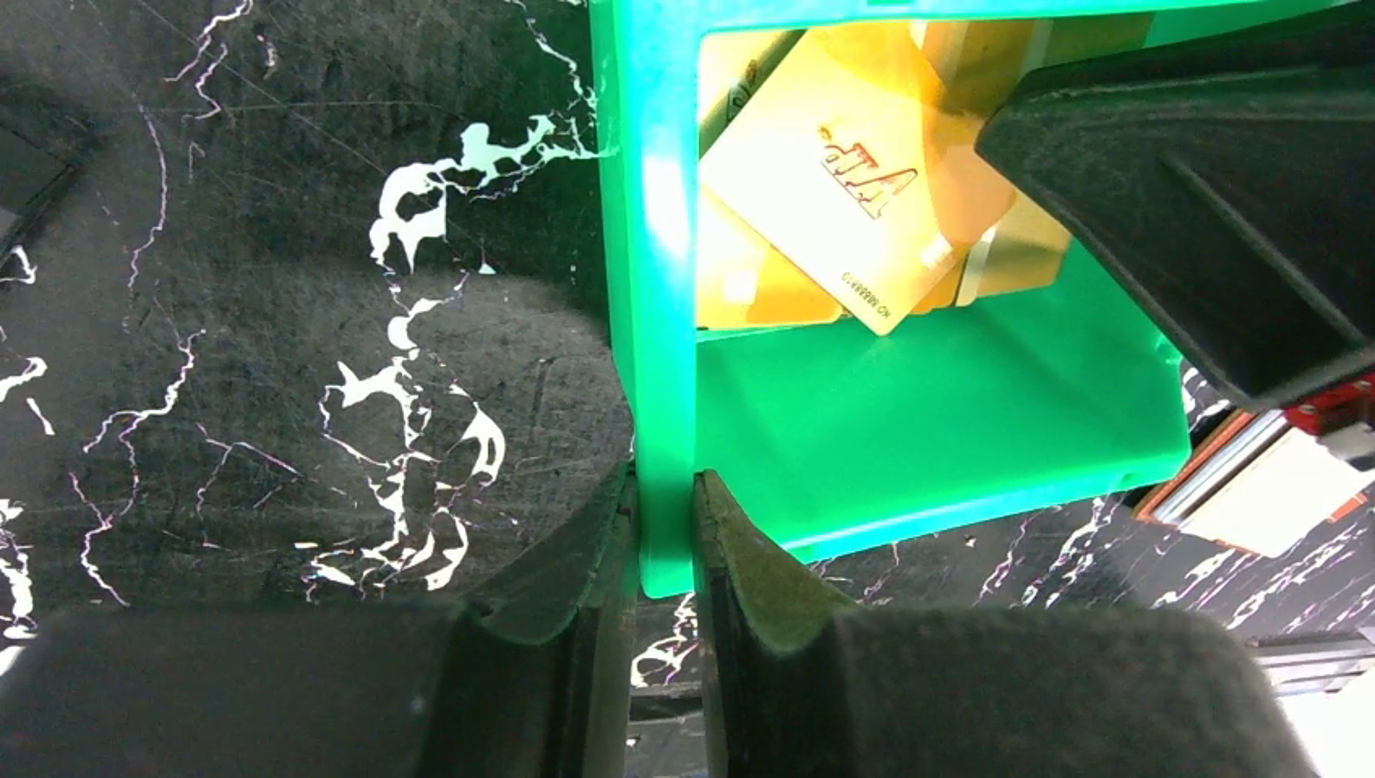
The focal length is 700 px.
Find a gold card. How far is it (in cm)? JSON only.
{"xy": [818, 162], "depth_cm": 16.4}
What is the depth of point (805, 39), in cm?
14.7
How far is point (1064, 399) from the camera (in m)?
0.19
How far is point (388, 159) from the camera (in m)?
0.16
